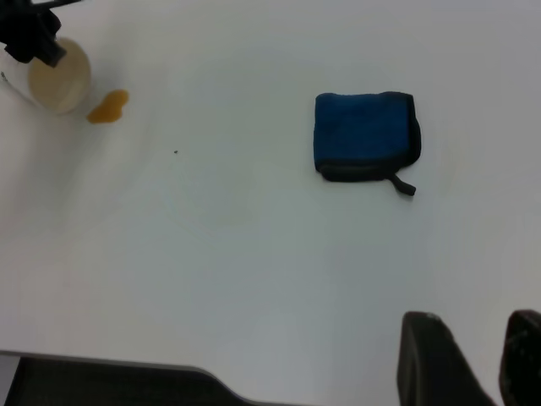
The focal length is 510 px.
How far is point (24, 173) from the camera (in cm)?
59.1
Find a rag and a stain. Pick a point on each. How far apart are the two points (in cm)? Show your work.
Rag: pixel (365, 135), depth: about 57.5 cm
Stain: pixel (108, 107), depth: about 63.7 cm
Difference across the image: about 30.8 cm
Depth difference = 63.7 - 57.5 = 6.2 cm
Distance = sqrt(difference across the image^2 + depth difference^2) = sqrt(30.8^2 + 6.2^2) = 31.4 cm
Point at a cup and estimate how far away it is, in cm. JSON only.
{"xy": [54, 76], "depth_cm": 59.6}
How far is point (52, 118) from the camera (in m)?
0.632
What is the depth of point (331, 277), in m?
0.503
